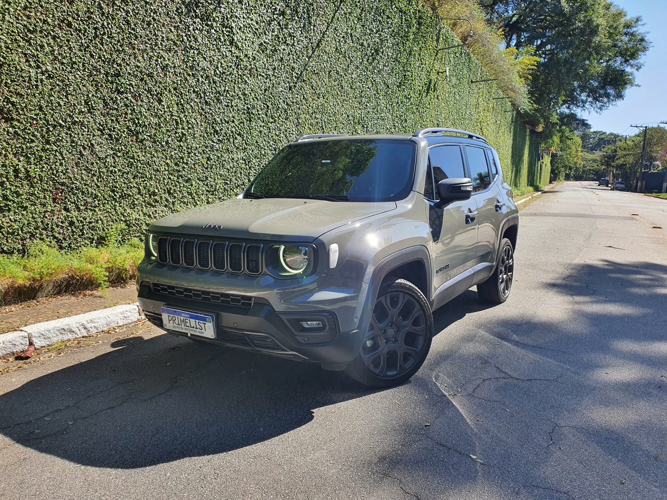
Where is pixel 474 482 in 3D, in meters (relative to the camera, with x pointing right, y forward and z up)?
(0.72, 2.53, -1.19)

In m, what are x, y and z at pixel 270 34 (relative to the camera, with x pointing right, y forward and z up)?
(-1.04, 8.14, 3.55)

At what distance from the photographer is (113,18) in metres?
5.95

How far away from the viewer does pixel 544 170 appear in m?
62.4

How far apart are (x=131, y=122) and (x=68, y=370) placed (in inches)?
140

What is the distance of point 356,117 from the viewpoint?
10977mm

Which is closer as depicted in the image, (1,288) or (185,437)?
(185,437)

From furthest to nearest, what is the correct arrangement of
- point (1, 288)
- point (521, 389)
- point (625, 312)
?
point (625, 312) → point (1, 288) → point (521, 389)

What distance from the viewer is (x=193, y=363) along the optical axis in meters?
4.03

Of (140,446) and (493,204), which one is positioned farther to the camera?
(493,204)

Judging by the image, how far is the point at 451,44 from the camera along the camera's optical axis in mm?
15648

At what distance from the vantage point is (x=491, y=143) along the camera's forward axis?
74.7 ft

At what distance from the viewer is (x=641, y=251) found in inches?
397

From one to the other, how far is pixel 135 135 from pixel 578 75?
34552 millimetres

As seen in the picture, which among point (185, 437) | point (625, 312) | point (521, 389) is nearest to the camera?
point (185, 437)

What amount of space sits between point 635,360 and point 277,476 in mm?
3322

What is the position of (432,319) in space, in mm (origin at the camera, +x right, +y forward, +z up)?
(798, 3977, -561)

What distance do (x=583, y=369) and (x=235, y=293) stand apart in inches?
114

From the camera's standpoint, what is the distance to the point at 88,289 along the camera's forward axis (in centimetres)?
552

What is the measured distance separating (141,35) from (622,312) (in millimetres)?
6768

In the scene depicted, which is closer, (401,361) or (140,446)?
(140,446)

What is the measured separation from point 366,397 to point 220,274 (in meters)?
1.34

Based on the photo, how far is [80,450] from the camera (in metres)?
2.81
